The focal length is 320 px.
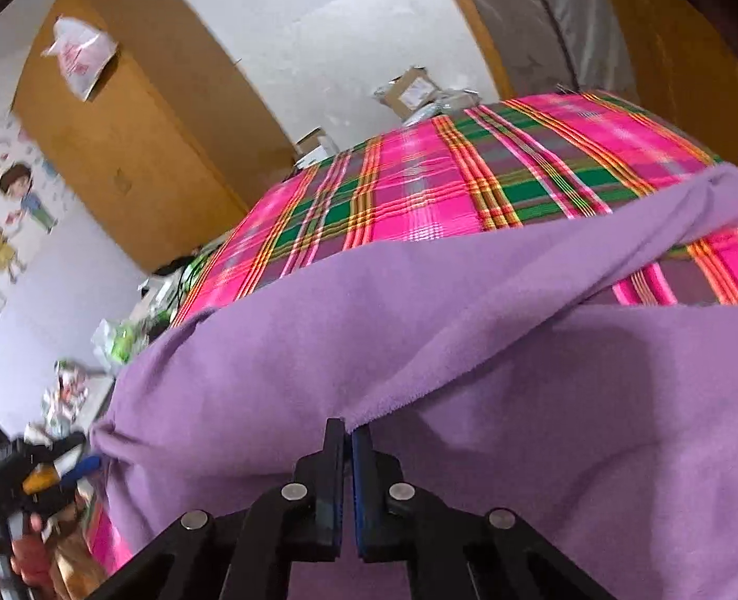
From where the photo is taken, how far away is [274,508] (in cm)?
6.5

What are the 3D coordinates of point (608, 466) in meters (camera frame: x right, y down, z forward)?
(0.099, 0.061, 0.090)

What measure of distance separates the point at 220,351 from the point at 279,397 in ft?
0.255

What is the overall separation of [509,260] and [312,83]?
140.5 cm

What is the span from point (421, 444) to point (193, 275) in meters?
0.825

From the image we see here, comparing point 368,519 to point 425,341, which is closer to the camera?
point 368,519

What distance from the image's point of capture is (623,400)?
103 millimetres

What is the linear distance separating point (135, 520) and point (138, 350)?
0.754m

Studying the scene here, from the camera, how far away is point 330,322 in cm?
18.6

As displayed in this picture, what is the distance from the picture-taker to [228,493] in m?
0.152

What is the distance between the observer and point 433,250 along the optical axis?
0.195m

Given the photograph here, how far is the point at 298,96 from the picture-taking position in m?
1.223

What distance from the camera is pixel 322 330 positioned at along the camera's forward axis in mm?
185

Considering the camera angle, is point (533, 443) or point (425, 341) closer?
point (533, 443)

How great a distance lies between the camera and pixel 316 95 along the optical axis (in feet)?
3.979

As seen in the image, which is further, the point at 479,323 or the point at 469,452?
the point at 479,323

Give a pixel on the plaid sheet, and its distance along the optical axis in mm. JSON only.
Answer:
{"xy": [456, 185], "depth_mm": 302}

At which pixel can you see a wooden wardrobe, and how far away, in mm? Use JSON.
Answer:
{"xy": [131, 148], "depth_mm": 857}

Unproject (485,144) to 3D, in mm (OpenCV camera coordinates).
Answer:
(147, -199, 354)
